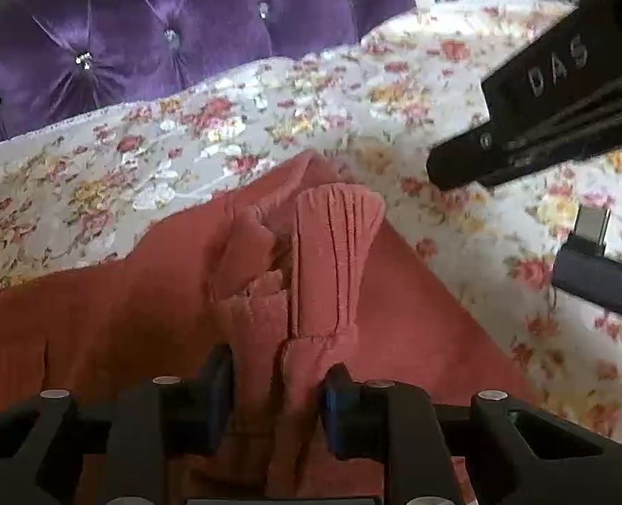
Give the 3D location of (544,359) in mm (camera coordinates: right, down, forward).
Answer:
(111, 51, 222)

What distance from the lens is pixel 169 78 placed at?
1.555 ft

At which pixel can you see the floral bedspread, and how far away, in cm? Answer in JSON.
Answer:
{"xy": [117, 188], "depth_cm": 35.9}

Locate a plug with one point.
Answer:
(619, 278)

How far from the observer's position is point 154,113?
445 millimetres

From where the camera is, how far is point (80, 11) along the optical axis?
1.344 feet

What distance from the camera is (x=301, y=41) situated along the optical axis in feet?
1.683

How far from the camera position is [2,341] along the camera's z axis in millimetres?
231

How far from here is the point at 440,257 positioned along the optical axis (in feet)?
0.907

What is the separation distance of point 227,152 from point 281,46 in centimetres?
19.5

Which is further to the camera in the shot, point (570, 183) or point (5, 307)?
point (570, 183)

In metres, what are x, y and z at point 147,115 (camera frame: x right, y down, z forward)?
(-0.149, -0.125, 0.441)

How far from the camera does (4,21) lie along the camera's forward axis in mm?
388

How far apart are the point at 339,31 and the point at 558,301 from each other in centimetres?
39.8

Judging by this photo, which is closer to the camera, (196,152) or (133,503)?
(133,503)

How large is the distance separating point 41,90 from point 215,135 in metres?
0.196

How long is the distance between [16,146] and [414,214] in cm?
37.0

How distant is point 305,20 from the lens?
0.503 m

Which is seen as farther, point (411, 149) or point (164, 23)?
point (164, 23)
